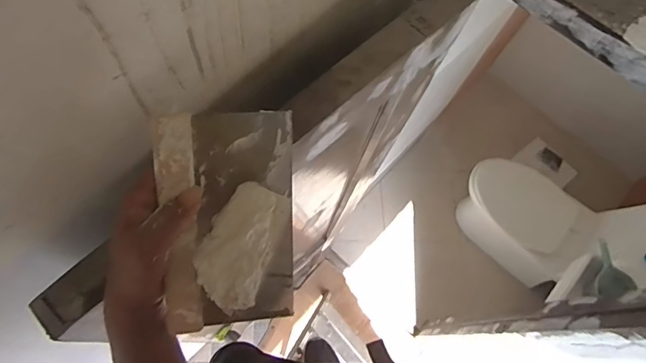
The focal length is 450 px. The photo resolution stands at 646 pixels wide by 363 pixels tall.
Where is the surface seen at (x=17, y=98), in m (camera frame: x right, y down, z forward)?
(-0.200, -0.054, 0.280)

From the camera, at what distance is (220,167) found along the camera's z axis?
0.382m

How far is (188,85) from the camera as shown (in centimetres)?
43.8

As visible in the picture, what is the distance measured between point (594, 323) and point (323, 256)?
1.806 m

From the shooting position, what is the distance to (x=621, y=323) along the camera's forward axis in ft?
3.402

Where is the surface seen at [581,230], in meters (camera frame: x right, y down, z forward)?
(1.328, 0.248, 2.442)

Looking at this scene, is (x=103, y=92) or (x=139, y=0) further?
(x=103, y=92)

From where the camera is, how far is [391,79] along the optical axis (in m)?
0.575

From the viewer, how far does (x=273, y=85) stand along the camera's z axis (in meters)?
0.595

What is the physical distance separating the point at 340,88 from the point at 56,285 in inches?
13.63

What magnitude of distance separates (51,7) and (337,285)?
2.563m

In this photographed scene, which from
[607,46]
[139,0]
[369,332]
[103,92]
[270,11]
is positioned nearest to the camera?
[139,0]

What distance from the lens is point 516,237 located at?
2670 mm

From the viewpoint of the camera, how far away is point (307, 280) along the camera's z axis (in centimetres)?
272.6

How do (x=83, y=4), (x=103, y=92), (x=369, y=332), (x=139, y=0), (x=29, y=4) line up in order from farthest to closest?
(x=369, y=332) > (x=103, y=92) > (x=139, y=0) > (x=83, y=4) > (x=29, y=4)

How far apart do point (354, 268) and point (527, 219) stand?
1016mm

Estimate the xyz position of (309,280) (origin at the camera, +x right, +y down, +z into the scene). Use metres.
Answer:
(-0.088, 0.587, 2.730)

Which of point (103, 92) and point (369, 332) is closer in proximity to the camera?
point (103, 92)

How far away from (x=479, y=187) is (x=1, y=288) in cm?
255.9

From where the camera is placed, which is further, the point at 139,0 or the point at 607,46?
the point at 607,46

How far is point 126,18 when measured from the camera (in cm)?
31.2

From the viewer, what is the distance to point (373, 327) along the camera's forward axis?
2753 millimetres

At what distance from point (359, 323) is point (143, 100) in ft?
7.972
